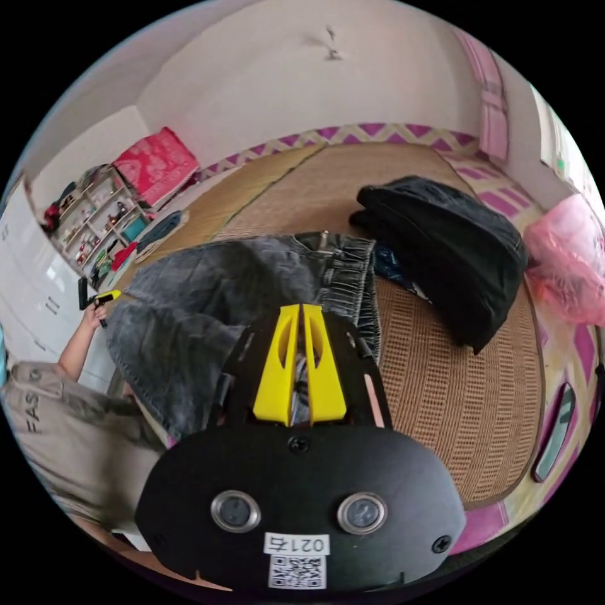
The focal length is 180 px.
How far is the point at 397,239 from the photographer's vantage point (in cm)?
37.5

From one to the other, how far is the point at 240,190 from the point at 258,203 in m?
0.46

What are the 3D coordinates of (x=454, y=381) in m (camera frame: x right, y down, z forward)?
(0.289, 0.140, 0.258)

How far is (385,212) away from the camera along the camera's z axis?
396 millimetres

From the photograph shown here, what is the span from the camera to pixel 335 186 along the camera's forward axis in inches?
31.03

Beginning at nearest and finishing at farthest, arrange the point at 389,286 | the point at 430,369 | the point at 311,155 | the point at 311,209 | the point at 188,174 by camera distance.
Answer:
the point at 430,369 < the point at 389,286 < the point at 311,209 < the point at 311,155 < the point at 188,174

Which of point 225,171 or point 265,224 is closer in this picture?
point 265,224

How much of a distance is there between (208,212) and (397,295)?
1261 millimetres

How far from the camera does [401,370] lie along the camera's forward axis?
30.8 centimetres

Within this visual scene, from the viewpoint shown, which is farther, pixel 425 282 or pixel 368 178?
pixel 368 178

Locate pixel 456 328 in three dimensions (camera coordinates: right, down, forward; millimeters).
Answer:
(304, 39, 283)

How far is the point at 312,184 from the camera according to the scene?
85.9cm

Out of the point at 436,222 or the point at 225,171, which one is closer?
the point at 436,222

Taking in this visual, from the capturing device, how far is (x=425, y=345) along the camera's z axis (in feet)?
1.03

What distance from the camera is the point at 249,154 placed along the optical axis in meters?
1.88

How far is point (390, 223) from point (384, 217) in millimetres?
26

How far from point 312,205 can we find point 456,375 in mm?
779

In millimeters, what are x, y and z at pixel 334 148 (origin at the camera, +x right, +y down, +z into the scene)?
(283, -1556, 1321)

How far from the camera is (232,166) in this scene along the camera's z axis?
6.843ft

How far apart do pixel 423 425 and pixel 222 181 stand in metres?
2.46

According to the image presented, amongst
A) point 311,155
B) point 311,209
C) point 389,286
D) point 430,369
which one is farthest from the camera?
point 311,155

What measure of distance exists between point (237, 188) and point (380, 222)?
129.7cm

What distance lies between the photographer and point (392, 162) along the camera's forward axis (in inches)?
34.34
